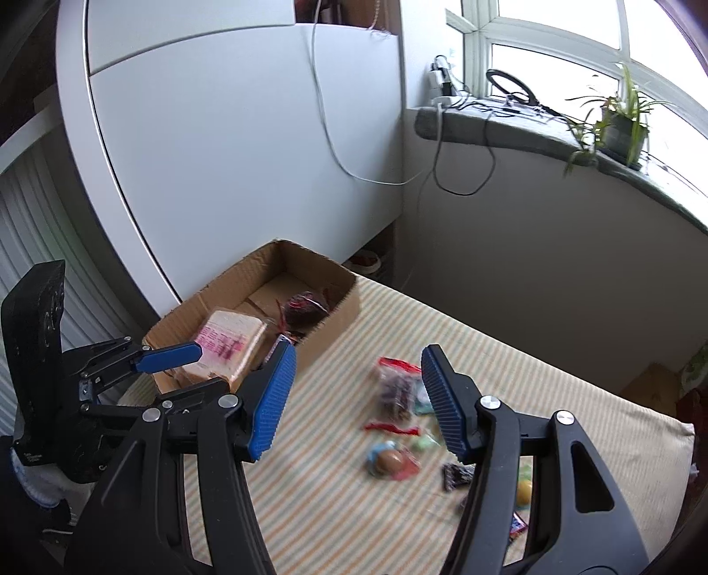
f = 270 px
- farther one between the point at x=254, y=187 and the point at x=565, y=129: the point at x=565, y=129
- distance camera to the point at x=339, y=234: 0.596 m
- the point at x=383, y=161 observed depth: 0.611 m
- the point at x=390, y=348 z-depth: 0.318 m
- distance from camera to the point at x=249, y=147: 0.340 m
